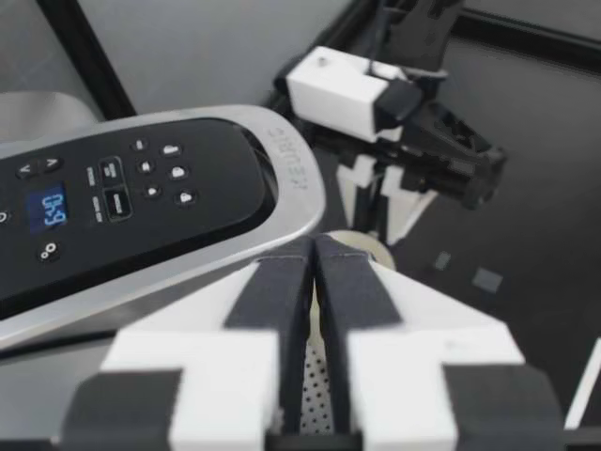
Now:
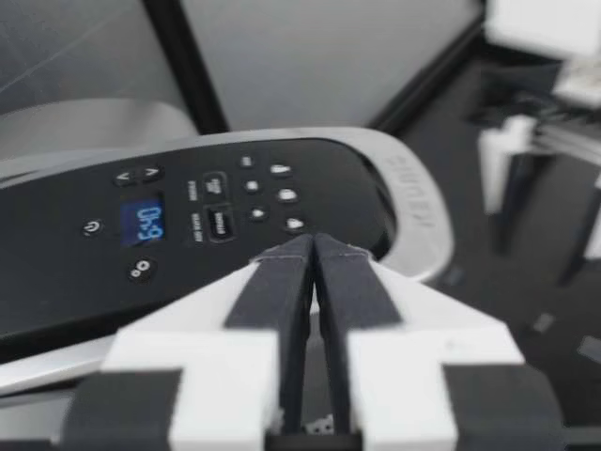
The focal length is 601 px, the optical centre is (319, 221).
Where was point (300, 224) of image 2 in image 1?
[190, 197]
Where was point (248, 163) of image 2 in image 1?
[141, 146]
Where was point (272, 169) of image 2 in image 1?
[163, 150]
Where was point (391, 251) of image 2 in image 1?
[272, 213]
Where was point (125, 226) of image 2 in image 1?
[31, 214]
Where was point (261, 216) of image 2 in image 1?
[155, 194]
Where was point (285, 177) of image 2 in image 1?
[175, 156]
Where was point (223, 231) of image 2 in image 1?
[120, 210]
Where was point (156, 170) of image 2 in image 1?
[55, 160]
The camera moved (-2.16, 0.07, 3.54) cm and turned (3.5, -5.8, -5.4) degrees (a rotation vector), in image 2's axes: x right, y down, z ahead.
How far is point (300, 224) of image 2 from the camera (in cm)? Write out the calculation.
In image 1: (190, 197)
Lens distortion: small
Without the rotation = (190, 197) rotated by (-3.5, 5.8, 5.4) degrees = (254, 225)
Shift in x = 254 − 300 = -46 px
Pixels from centre = 254 − 319 = -65 px
Depth = (focal length × move right − pixels from centre × move ahead) ÷ shift = (601 × (-2.16) − (-65) × 3.54) ÷ (-46) = (-1298.16 − (-230.1)) ÷ (-46) = -1068.06 ÷ (-46) = 23.2 cm
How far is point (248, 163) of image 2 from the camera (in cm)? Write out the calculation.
In image 1: (141, 146)
Lens distortion: small
Without the rotation = (141, 146) rotated by (-3.5, 5.8, 5.4) degrees = (212, 171)
Shift in x = 212 − 248 = -36 px
Pixels from centre = 212 − 319 = -107 px
Depth = (focal length × move right − pixels from centre × move ahead) ÷ shift = (601 × (-2.16) − (-107) × 3.54) ÷ (-36) = (-1298.16 − (-378.78)) ÷ (-36) = -919.38 ÷ (-36) = 25.5 cm
